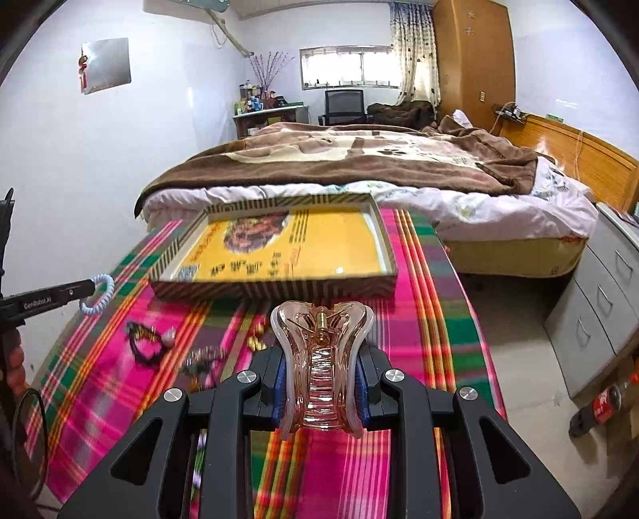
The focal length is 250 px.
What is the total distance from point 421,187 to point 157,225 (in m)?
0.949

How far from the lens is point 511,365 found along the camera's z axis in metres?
0.610

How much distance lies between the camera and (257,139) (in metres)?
1.116

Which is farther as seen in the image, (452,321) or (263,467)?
(452,321)

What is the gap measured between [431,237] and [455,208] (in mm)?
333

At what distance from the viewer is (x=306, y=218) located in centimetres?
42.9

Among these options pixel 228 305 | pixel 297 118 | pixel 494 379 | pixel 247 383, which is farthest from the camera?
pixel 297 118

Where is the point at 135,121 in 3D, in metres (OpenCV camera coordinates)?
(-1.214, -0.976, 1.068)

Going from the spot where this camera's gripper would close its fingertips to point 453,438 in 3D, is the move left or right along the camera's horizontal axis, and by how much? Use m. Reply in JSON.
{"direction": "right", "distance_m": 0.040}

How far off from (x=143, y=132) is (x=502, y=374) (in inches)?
90.37

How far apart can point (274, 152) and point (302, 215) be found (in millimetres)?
702

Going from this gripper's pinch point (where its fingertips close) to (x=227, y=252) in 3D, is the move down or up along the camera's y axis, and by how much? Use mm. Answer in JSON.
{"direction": "up", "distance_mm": 60}

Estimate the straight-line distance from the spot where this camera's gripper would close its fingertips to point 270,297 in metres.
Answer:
0.161

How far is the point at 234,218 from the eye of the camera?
0.461m

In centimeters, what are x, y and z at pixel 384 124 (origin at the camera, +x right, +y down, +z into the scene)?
(63.5, -137.1, 199.9)

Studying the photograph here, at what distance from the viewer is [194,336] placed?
24.6cm

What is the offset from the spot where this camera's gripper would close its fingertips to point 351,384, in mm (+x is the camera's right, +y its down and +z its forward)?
(11, 7, -45)

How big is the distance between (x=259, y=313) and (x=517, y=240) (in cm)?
77.5

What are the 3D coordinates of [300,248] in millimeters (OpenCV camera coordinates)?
(-25, -29, 355)

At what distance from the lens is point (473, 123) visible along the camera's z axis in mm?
1458

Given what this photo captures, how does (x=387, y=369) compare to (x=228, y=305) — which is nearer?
(x=387, y=369)

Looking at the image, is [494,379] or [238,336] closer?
[494,379]

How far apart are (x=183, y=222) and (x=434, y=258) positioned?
1.644ft

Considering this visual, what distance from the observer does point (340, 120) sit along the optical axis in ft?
7.639

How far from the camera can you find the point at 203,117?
5.753 feet

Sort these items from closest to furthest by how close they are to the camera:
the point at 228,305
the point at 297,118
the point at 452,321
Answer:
the point at 452,321 → the point at 228,305 → the point at 297,118

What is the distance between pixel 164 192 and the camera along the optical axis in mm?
744
